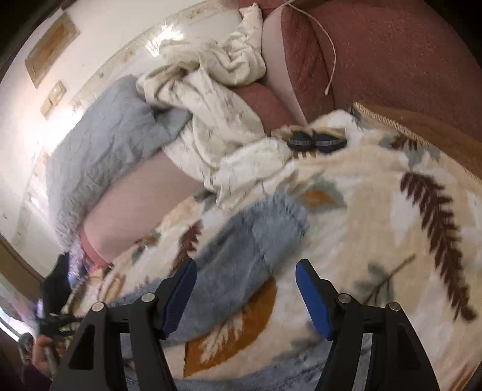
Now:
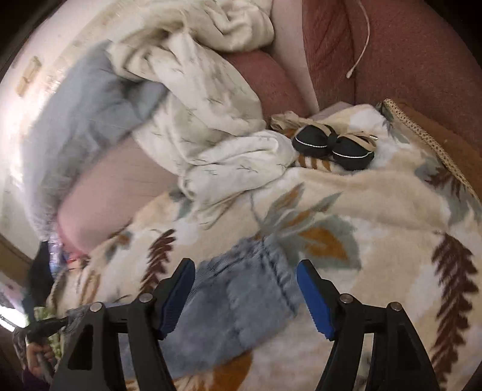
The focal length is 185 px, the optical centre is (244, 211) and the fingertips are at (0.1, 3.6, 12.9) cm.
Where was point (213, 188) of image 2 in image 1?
[233, 180]
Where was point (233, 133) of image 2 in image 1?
[244, 141]
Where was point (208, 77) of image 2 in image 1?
[223, 103]
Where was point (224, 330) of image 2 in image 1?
[251, 262]
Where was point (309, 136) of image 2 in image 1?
[299, 137]
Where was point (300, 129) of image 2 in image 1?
[292, 135]
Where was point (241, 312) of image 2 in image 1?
[264, 241]
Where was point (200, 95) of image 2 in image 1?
[219, 116]
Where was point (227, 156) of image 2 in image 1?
[242, 156]
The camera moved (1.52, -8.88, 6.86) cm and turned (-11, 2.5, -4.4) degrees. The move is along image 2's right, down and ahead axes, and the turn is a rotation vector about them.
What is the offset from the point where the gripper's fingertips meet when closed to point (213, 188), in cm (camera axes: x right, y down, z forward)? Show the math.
In image 1: (233, 180)
Lens distortion: small
Corrected for the turn = (233, 180) rotated by (11, -2.5, 4.4) degrees = (228, 141)
Shift in y = 141 - 188 = -47 px
Pixels from centre = 141 - 211 = -70 px
Depth = (focal length * move down - pixels from centre * move ahead) / shift = (185 * (-8.88) - (-70) * 6.86) / (-47) = (-1642.8 - (-480.2)) / (-47) = -1162.6 / (-47) = 24.7 cm
Right of the camera = (x - centre x) * depth / focal length = (213 - 244) * 24.7 / 185 = -4.1 cm
Down from the camera = (y - centre y) * depth / focal length = (188 - 211) * 24.7 / 185 = -3.1 cm
From the fingertips = (right, down, depth) - fingertips = (-4.1, -3.1, 24.7) - (0.1, 3.6, 12.9) = (-4.2, -6.7, 11.8) cm
Between the fingers? no
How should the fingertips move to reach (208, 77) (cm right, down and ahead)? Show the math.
In image 1: (223, 103)
Lens distortion: too large to triangulate
Estimated depth ~ 20.5 cm
Right of the camera ~ -4.9 cm
Down from the camera ~ -18.7 cm
From the fingertips = (right, down, depth) - fingertips = (-4.9, -18.7, 20.5) - (0.1, 3.6, 12.9) = (-5.0, -22.3, 7.6) cm
Between the fingers? no
